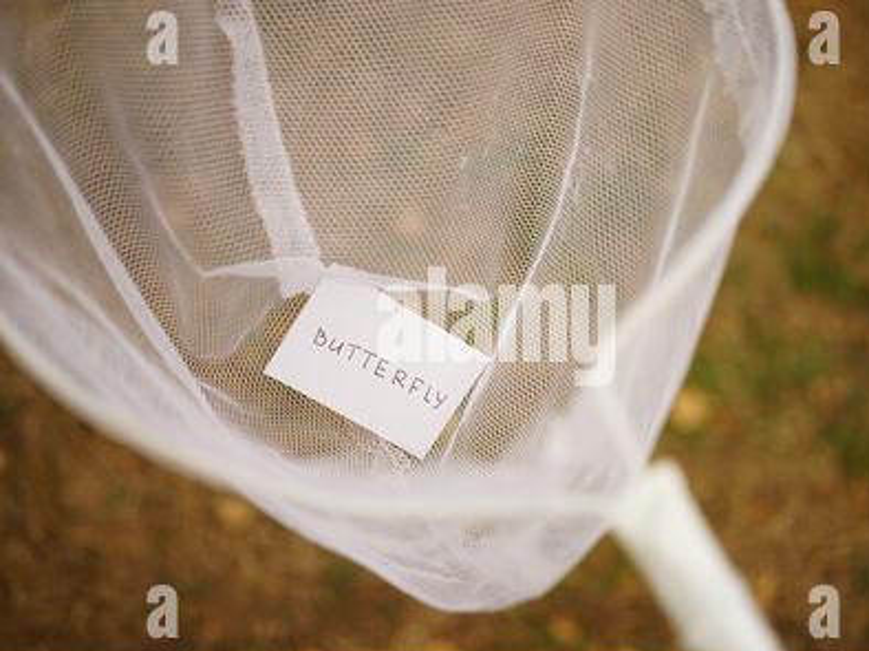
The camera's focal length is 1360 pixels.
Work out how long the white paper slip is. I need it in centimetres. ~6.7 cm
